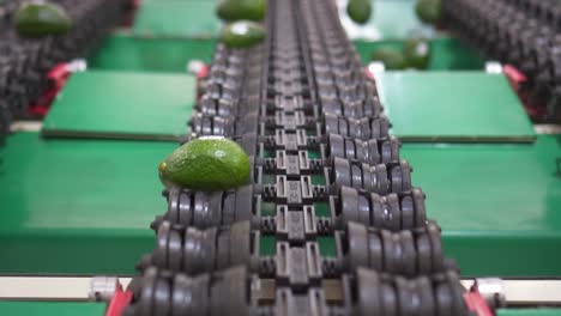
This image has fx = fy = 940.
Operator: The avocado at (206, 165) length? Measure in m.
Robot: 0.100
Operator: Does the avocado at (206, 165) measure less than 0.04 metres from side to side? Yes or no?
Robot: no
